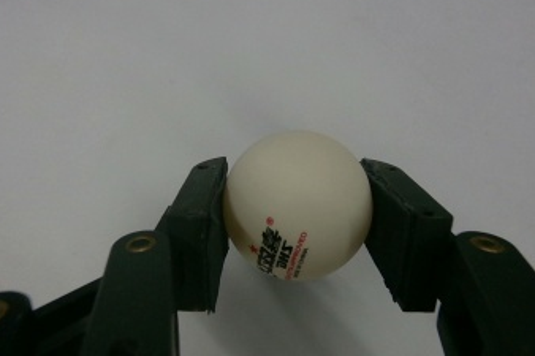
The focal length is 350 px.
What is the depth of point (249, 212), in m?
0.071
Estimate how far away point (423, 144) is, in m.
0.158
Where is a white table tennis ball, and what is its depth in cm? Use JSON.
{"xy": [296, 192], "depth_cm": 6.7}
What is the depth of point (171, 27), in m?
0.171
